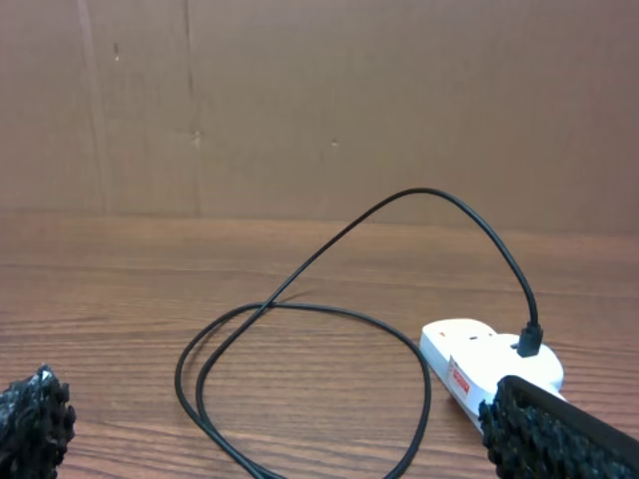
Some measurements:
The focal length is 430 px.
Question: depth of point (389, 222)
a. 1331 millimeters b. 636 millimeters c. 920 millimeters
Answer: b

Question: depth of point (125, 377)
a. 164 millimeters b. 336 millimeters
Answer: b

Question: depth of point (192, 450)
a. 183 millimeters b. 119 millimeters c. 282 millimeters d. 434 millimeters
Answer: c

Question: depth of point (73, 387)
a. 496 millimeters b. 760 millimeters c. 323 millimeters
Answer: c

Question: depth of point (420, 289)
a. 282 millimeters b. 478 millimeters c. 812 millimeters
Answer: b

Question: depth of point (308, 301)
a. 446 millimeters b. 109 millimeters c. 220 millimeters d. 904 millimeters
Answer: a

